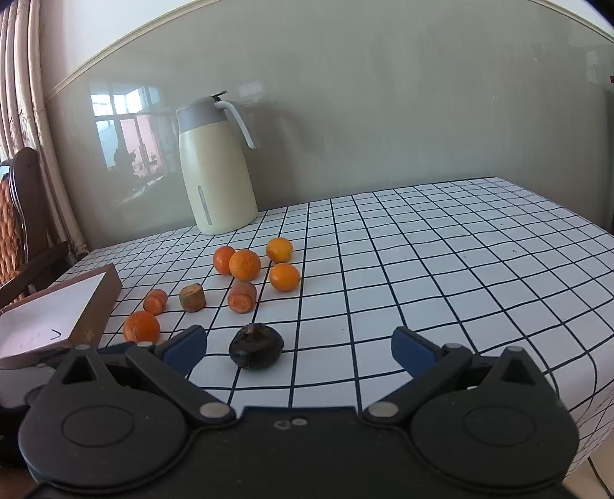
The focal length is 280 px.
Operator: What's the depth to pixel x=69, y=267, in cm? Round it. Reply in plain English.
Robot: 70 cm, roughly.
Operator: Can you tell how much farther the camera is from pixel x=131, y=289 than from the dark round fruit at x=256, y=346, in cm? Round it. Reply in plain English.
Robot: Pixel x=131, y=289 sits 20 cm further back.
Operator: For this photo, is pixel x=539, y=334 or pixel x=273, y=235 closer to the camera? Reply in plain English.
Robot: Pixel x=539, y=334 is nearer.
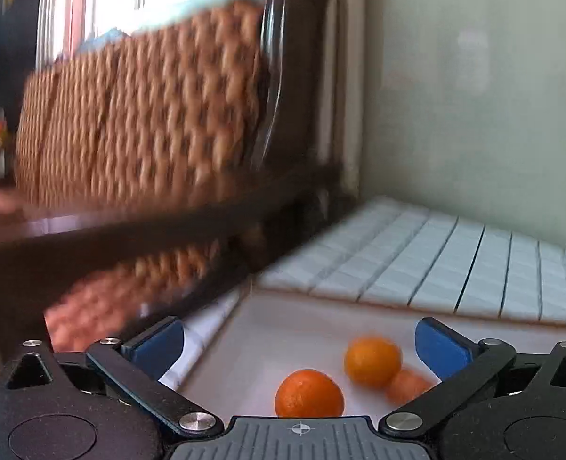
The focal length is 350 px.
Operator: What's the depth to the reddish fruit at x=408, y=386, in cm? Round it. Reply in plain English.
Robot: 20 cm, roughly.
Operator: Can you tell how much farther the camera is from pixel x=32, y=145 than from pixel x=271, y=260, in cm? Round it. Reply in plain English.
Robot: Pixel x=32, y=145 sits 61 cm further back.
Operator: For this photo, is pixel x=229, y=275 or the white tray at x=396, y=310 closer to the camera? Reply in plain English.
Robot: The white tray at x=396, y=310 is nearer.
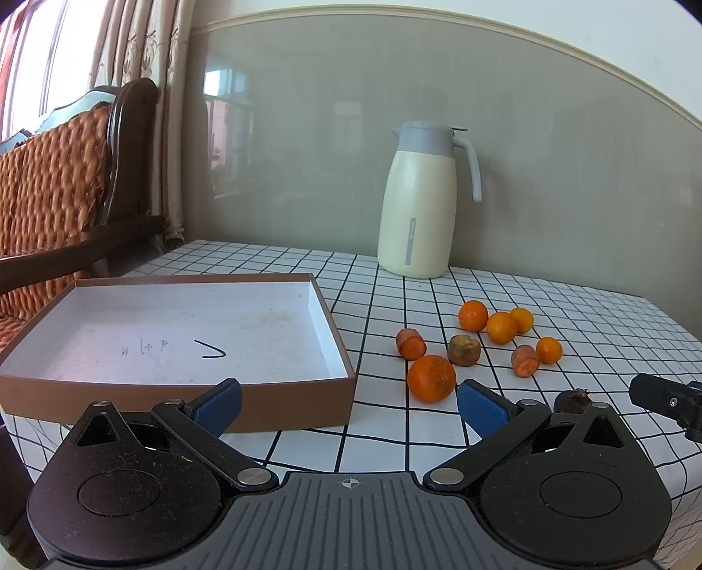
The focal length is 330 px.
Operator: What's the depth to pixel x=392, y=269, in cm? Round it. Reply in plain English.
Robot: 57 cm, roughly.
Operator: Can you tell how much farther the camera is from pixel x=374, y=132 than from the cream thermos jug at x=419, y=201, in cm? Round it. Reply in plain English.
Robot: Pixel x=374, y=132 sits 9 cm further back.
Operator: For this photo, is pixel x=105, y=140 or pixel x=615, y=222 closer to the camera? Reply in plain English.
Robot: Pixel x=105, y=140 is nearer.
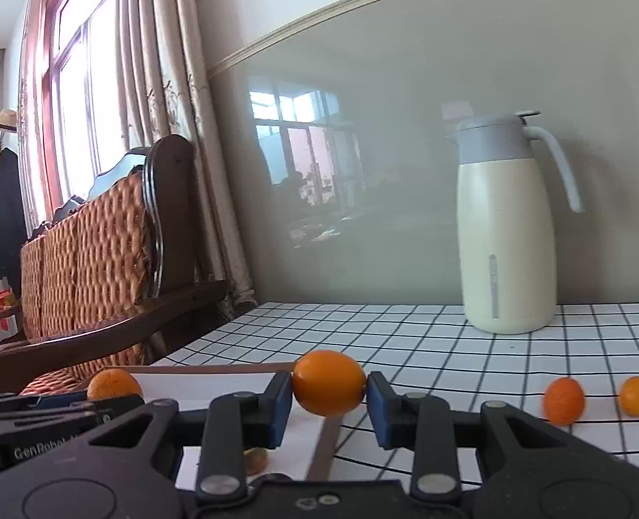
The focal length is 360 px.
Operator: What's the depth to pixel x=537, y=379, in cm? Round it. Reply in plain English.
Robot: 31 cm, roughly.
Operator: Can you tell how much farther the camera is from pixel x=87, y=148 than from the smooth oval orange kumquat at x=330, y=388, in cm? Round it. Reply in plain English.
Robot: Pixel x=87, y=148 sits 127 cm further back.
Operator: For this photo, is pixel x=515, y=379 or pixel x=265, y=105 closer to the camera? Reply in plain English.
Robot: Pixel x=515, y=379 is nearer.
